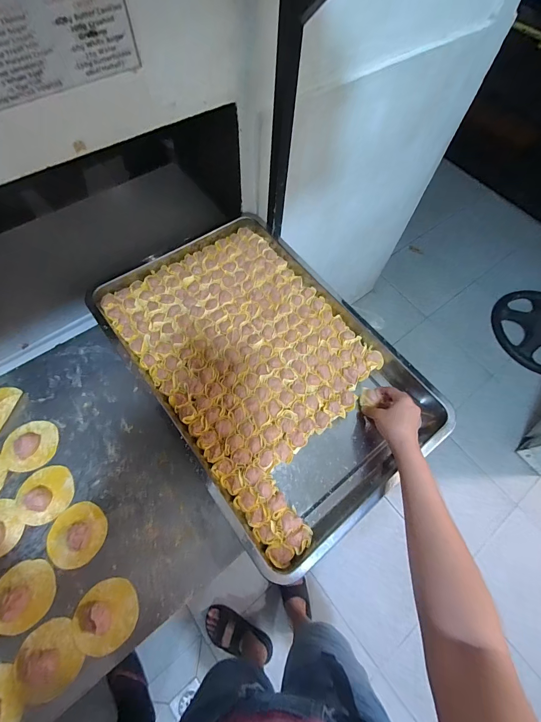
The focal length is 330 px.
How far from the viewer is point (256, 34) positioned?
0.455 m

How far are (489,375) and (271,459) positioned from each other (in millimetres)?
1371

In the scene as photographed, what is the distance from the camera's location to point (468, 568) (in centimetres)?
32.4

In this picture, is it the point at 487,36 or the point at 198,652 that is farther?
the point at 198,652

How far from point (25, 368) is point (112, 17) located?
0.516 m

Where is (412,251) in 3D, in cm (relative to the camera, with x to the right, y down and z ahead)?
(75.9, -58.4, 174.0)

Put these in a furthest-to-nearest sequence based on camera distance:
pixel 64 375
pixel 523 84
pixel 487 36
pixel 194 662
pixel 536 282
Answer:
pixel 523 84 > pixel 536 282 > pixel 194 662 > pixel 487 36 > pixel 64 375

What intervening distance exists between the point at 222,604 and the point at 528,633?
103.7 cm

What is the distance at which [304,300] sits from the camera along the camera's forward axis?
2.066ft

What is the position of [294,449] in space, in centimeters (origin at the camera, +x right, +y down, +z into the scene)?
(3.8, 13.8, 51.1)

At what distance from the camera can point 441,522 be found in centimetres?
36.4

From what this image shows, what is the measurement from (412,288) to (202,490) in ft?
5.116

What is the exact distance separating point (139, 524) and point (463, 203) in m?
2.438

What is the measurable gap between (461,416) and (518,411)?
0.791ft

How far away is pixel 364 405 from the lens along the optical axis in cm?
55.7

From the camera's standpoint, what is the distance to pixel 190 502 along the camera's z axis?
0.499 metres

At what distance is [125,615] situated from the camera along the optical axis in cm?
43.3

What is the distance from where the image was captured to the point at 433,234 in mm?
1798

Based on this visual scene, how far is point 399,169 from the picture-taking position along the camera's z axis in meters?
0.971

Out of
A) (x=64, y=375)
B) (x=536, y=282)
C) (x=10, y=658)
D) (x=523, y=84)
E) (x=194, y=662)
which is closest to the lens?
(x=10, y=658)

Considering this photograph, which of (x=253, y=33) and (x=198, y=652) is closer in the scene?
(x=253, y=33)

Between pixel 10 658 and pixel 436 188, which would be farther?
pixel 436 188

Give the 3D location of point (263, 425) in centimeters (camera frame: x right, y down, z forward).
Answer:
(-1.2, 10.2, 52.0)
